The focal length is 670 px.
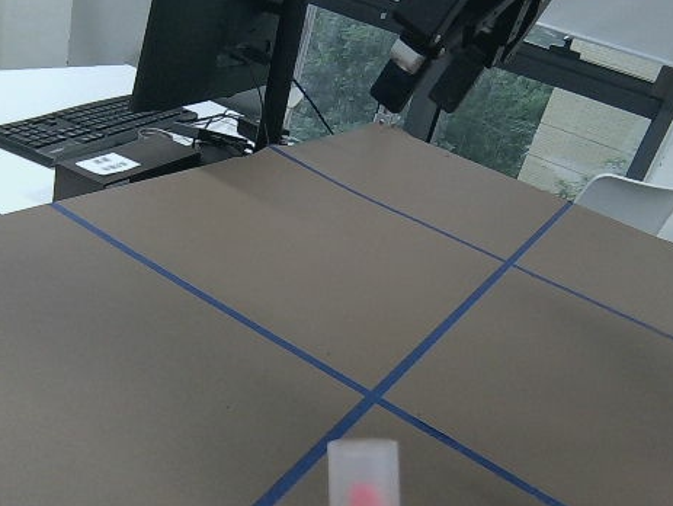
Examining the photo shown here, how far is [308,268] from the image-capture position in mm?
727

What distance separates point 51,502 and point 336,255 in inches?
17.54

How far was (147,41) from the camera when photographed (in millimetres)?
848

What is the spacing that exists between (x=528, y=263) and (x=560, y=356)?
0.23m

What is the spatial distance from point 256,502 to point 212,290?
251mm

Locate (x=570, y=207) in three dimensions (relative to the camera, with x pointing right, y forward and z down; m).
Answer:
(0.407, 1.185, -0.080)

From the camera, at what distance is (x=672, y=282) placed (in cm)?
98.1

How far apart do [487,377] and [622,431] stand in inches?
4.95

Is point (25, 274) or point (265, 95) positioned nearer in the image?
point (25, 274)

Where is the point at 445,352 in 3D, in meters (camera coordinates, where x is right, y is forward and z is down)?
(0.104, 0.647, 0.095)

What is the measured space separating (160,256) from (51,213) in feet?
0.41

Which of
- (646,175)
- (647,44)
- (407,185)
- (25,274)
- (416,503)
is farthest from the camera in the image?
(646,175)

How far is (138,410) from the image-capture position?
47.1 centimetres

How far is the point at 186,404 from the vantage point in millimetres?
488

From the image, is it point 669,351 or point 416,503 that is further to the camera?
point 669,351

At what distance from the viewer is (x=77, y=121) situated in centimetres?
116.0

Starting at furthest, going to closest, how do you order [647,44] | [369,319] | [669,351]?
1. [647,44]
2. [669,351]
3. [369,319]

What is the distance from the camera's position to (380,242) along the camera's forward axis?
83.9cm

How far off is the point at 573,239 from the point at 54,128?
0.85m

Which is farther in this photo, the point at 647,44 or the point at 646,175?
the point at 646,175

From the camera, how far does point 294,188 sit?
921 millimetres

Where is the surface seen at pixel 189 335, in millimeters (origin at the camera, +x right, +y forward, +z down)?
(-123, 564, 69)

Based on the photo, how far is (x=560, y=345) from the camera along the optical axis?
72.4 centimetres
